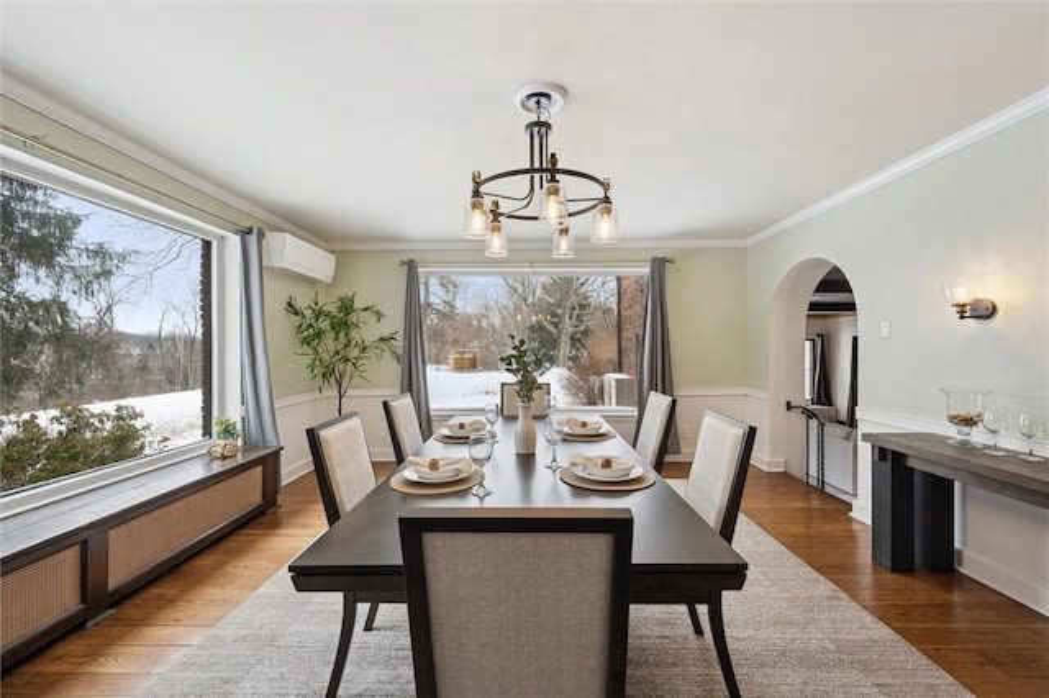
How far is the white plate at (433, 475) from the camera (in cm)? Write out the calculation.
Edges: (400, 475), (476, 472)
Actual size ≈ 28.4 cm
Size in pixels = √((476 − 400)² + (475 − 472)²) = 76 px
Focal length ≈ 490 px
Distance = focal length × actual size ÷ size in pixels = 490 × 28.4 ÷ 76 = 183.1 cm
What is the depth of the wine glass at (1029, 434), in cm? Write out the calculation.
Edges: (1031, 413), (1032, 461)
Actual size ≈ 22.4 cm
Size in pixels = √((1032 − 1031)² + (461 − 413)²) = 48 px
Distance = focal length × actual size ÷ size in pixels = 490 × 22.4 ÷ 48 = 228.7 cm
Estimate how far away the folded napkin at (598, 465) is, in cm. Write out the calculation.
Edges: (570, 464), (634, 467)
Actual size ≈ 24.7 cm
Size in pixels = √((634 − 570)² + (467 − 464)²) = 64 px
Distance = focal length × actual size ÷ size in pixels = 490 × 24.7 ÷ 64 = 189.1 cm
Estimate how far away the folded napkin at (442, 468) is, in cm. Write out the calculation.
Edges: (404, 470), (473, 469)
Actual size ≈ 26.5 cm
Size in pixels = √((473 − 404)² + (470 − 469)²) = 69 px
Distance = focal length × actual size ÷ size in pixels = 490 × 26.5 ÷ 69 = 188.2 cm
